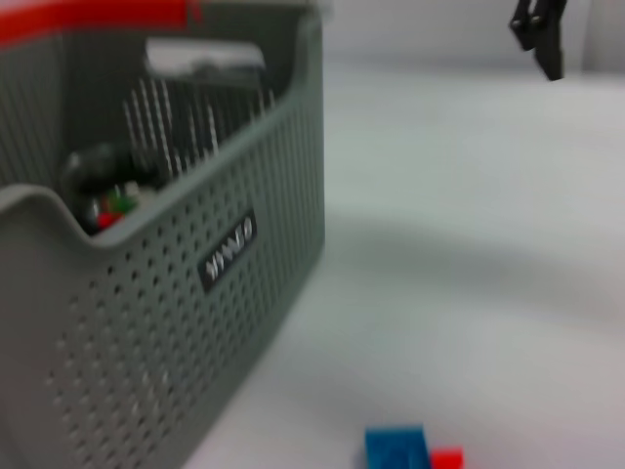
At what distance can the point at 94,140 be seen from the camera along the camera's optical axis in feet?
1.723

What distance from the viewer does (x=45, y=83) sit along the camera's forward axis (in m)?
0.480

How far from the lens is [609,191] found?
1.711 feet

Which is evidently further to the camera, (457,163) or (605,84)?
(605,84)

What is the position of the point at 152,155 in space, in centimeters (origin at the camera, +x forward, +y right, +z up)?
(53.5, -13.7, 7.4)

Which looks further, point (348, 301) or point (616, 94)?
point (616, 94)

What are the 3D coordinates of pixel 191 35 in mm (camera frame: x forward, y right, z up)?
(463, -88, 157)

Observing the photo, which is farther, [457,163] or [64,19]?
[457,163]

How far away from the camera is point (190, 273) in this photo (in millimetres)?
288

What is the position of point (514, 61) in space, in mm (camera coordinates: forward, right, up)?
(828, 287, 245)

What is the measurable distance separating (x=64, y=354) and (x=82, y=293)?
0.024 m

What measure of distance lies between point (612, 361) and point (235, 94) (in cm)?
32.6

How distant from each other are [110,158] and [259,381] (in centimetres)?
21.2

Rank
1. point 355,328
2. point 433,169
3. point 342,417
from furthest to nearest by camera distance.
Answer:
1. point 433,169
2. point 355,328
3. point 342,417

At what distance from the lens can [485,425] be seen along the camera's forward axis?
326mm

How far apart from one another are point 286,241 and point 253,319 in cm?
5.9

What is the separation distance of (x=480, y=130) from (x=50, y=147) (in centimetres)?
43.0

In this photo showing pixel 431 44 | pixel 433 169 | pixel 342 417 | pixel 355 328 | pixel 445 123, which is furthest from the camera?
pixel 431 44

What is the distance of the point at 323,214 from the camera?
1.519 feet

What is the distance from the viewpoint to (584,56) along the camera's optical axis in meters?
0.795

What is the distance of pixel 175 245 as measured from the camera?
272mm

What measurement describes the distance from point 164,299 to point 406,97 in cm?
54.8

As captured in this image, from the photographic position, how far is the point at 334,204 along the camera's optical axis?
53.8 centimetres
